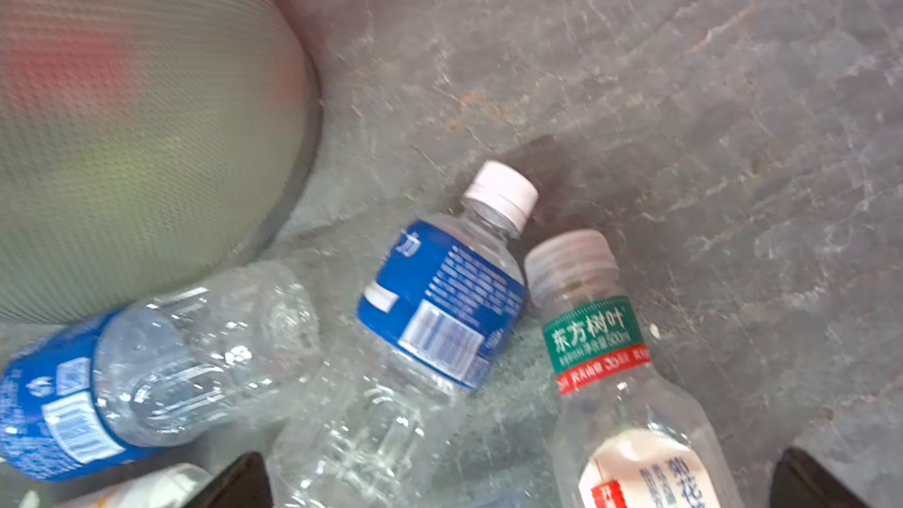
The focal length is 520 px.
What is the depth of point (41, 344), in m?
0.226
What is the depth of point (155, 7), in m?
0.200
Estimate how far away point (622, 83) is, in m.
0.299
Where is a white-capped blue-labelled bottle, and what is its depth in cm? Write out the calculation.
Pixel: (123, 388)
Edges: (107, 315), (147, 454)
Size in pixels = sqrt((147 - 107)^2 + (454 - 315)^2) = 145 px
Physical size: about 6.0 cm
Depth = focal length * physical size / size in pixels = 520 * 6.0 / 145 = 21.5 cm
